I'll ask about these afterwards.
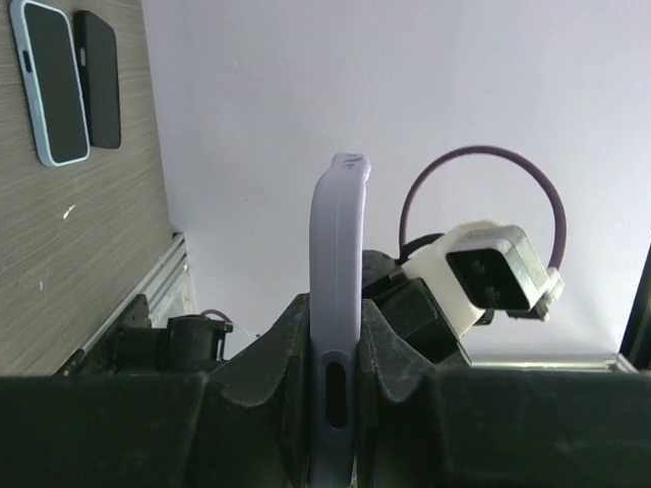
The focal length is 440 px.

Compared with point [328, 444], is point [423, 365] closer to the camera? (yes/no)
Yes.
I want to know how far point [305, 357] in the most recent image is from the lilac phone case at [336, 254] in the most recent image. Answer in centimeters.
2.5 cm.
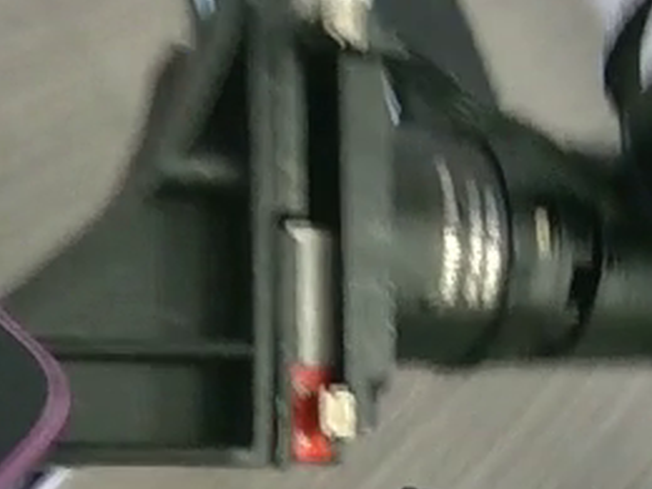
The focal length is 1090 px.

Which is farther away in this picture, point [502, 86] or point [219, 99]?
Point [502, 86].
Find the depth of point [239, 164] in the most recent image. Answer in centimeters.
22.8 cm.
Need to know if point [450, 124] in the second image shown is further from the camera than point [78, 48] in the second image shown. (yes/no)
No.
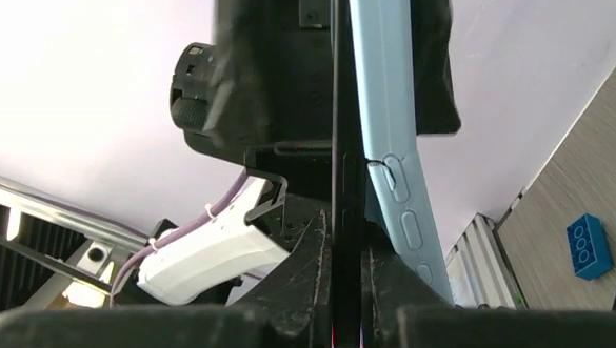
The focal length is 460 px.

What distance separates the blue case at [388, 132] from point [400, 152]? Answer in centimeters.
0.5 cm.
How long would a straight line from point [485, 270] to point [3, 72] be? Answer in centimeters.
78.2 cm.
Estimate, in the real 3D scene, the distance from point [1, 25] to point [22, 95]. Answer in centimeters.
10.3 cm.
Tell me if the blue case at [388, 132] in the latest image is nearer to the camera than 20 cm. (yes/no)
Yes.
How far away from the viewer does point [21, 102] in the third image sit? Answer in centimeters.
75.3 cm.
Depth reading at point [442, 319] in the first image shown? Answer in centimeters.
24.0 cm.
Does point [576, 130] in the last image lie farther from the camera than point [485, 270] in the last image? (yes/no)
No.
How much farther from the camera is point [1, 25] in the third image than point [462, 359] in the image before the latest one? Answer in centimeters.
44.0 cm.
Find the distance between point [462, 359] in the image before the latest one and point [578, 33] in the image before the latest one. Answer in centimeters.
51.2 cm.
